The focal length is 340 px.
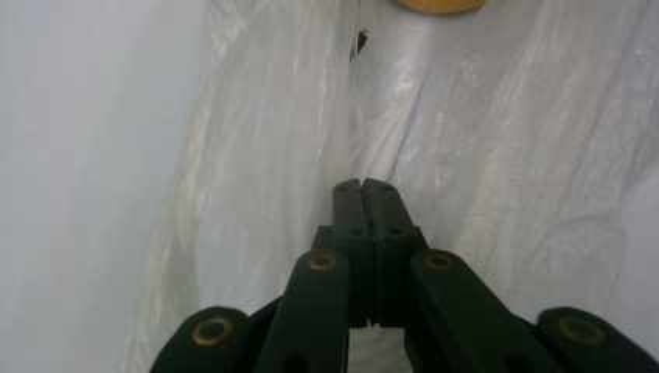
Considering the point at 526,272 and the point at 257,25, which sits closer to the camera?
the point at 526,272

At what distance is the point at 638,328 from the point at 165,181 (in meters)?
0.188

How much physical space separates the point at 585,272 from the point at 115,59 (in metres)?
0.207

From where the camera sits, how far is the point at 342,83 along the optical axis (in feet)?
0.433

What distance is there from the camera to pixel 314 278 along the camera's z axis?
0.067 metres

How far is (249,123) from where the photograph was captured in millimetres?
135

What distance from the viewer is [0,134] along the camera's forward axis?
0.148 m

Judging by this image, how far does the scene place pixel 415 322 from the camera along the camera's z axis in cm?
7.3

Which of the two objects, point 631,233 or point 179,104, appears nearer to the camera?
point 631,233

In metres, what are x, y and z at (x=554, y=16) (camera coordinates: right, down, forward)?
(0.093, -0.070, 0.138)

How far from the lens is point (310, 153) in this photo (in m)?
0.126

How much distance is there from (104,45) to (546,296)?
8.16 inches

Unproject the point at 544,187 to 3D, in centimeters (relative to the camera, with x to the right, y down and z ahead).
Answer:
(8.0, 0.0, 12.4)

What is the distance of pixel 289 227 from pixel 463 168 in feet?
0.232

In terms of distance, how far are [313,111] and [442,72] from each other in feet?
0.191

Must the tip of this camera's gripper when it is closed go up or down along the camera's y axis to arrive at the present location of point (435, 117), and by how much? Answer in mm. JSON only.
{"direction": "up", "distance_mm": 35}

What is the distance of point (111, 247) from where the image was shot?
0.136m

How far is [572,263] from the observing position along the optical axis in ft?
0.385

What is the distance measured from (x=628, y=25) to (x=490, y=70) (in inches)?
2.16

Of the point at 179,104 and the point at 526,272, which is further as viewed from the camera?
the point at 179,104

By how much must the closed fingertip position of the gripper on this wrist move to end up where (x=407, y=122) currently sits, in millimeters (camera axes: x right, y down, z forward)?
(21, -33, 21)

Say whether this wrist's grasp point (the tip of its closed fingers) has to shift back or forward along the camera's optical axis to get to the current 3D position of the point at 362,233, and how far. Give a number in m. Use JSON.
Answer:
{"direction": "back", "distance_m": 0.032}

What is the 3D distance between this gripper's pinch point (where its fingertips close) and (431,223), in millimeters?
34

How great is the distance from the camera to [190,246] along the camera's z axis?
0.415 ft

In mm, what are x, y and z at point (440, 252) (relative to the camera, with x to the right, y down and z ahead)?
(25, 15, 75)
